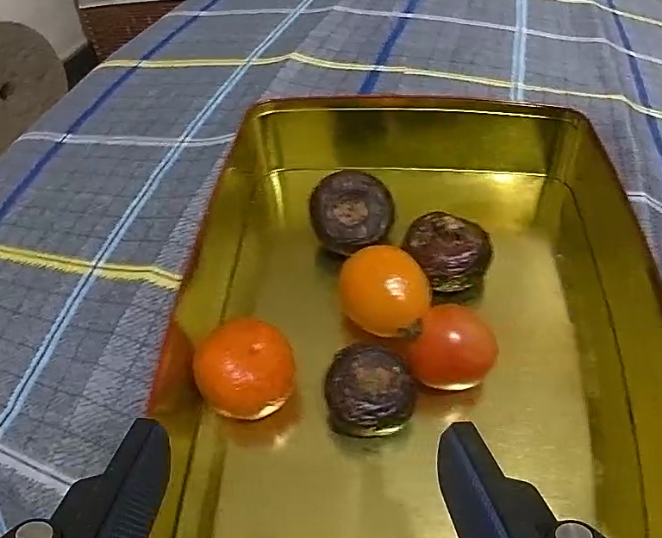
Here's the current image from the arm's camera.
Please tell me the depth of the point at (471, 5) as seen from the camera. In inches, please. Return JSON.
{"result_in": 17.6}
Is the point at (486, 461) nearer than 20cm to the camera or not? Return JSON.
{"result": true}
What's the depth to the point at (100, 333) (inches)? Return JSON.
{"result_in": 9.0}
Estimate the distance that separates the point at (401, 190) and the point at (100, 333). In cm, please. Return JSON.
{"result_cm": 16.8}
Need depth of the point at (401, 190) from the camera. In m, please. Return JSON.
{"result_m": 0.277}
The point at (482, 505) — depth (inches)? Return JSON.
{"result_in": 3.3}
